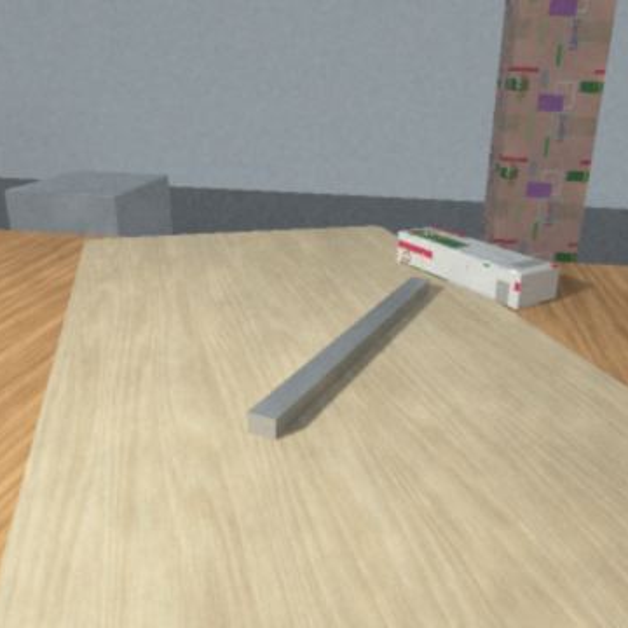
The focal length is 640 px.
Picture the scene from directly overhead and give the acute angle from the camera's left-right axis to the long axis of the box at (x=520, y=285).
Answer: ~60 deg
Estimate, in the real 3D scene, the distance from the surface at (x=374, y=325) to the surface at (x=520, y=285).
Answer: ~9.9 cm
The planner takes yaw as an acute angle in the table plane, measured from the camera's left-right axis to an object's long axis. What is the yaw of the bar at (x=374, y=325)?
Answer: ~63 deg
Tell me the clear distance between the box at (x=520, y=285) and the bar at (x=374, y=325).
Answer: ~2.4 cm
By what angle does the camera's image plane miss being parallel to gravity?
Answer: ~21 deg
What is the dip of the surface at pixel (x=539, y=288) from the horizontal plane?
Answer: ~90 deg
